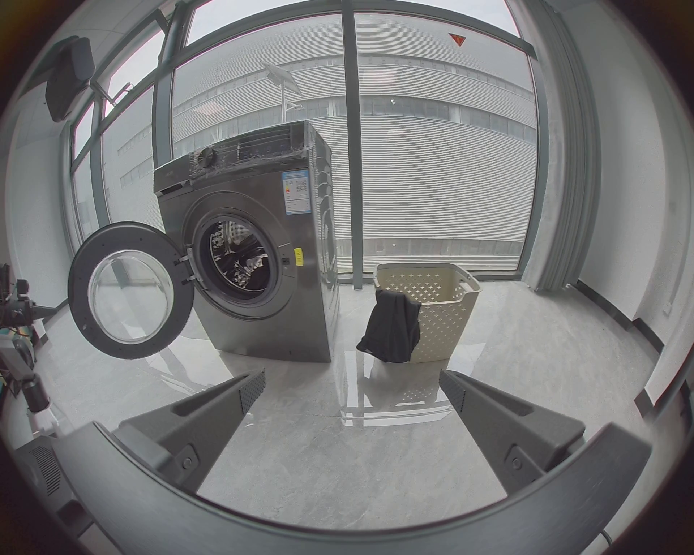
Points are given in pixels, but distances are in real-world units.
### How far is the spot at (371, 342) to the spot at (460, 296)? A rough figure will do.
0.43m

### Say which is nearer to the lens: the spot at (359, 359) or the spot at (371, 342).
the spot at (371, 342)

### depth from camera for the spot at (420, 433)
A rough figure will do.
0.46m

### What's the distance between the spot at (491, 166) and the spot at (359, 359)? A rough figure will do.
1.51m

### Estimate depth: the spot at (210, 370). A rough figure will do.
0.67m

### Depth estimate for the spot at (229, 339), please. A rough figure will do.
0.72m

